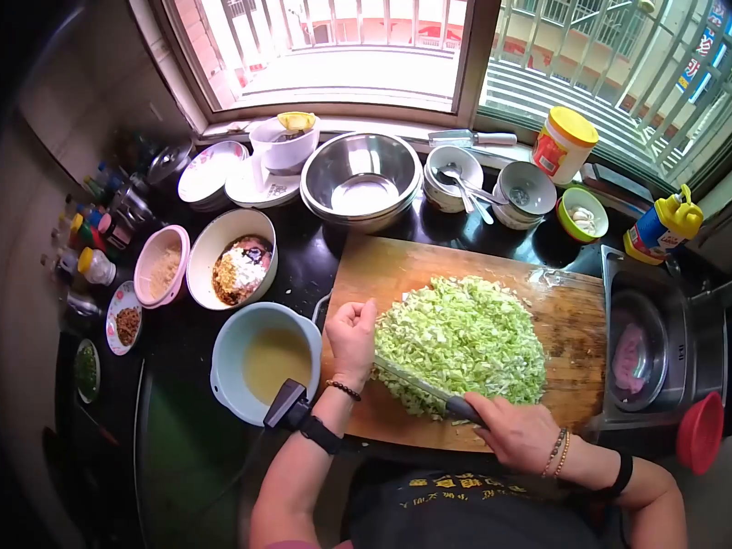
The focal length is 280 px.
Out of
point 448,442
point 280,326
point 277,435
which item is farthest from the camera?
point 280,326

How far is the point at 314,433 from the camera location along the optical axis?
0.900ft

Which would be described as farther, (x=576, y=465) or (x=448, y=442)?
(x=448, y=442)

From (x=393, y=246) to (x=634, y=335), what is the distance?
769mm

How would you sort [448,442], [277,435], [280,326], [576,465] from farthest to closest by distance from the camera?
[280,326], [448,442], [277,435], [576,465]

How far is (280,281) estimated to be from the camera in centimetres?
53.1

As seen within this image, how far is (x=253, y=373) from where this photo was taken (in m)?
0.475

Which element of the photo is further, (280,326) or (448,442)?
(280,326)

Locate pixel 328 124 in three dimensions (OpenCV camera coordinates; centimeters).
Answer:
(-8.6, -31.1, 52.3)

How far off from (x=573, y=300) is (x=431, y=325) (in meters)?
0.297

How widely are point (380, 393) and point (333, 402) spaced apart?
0.463 ft

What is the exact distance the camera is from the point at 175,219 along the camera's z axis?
0.725 metres

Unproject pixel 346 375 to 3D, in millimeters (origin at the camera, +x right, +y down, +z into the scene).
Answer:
(-26, 120, 320)

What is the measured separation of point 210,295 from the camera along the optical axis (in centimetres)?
50.4

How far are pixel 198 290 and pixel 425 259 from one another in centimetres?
44.3

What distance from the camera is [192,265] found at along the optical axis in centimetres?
48.6

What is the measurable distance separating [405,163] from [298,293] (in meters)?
0.317

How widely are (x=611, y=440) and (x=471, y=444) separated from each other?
1.072ft

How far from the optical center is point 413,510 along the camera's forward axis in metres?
0.226

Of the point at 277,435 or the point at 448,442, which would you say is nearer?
the point at 277,435

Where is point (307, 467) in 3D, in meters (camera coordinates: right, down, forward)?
(-0.070, 0.205, 0.245)

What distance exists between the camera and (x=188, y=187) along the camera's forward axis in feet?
1.888

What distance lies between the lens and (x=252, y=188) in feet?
1.785
